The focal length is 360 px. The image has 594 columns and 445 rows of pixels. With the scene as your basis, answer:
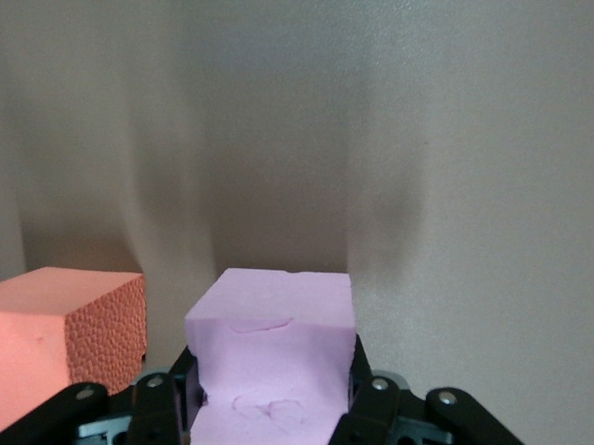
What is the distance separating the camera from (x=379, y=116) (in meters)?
0.17

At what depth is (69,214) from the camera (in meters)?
0.20

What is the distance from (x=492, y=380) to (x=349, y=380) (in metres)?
0.10

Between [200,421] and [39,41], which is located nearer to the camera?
[200,421]

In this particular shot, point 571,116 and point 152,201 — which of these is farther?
point 152,201

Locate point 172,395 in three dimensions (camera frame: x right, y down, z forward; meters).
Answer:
(-0.038, 0.051, 0.107)

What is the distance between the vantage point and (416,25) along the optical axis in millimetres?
162

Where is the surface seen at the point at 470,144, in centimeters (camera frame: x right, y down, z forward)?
(8.0, -3.9, 16.8)

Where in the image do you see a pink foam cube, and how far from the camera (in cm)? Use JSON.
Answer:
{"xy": [274, 357], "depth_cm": 12.7}

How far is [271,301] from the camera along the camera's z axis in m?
0.14

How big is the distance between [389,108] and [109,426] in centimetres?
16.4

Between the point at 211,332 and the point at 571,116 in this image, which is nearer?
the point at 211,332

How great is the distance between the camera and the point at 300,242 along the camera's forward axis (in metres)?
0.19

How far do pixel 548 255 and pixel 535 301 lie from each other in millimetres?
24

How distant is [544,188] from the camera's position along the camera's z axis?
16.7 cm

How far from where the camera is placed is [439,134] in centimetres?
16.9

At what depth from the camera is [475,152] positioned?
0.17m

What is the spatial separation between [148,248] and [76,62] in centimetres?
10.3
